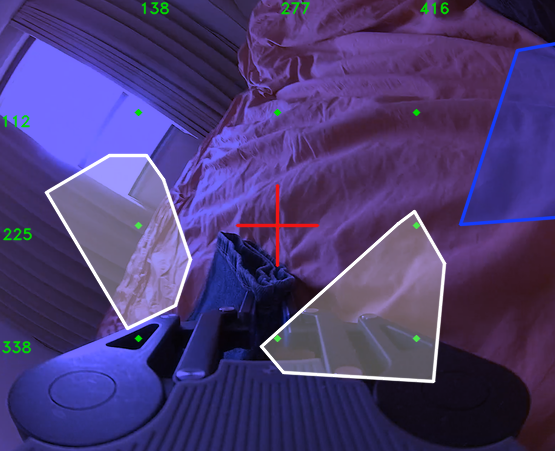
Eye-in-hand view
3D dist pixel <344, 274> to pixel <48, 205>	186 cm
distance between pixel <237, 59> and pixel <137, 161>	99 cm
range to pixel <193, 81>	145 cm
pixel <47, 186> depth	122 cm
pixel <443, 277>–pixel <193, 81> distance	174 cm
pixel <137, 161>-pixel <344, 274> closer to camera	pixel <344, 274>
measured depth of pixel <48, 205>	125 cm
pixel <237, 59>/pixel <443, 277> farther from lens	pixel <237, 59>
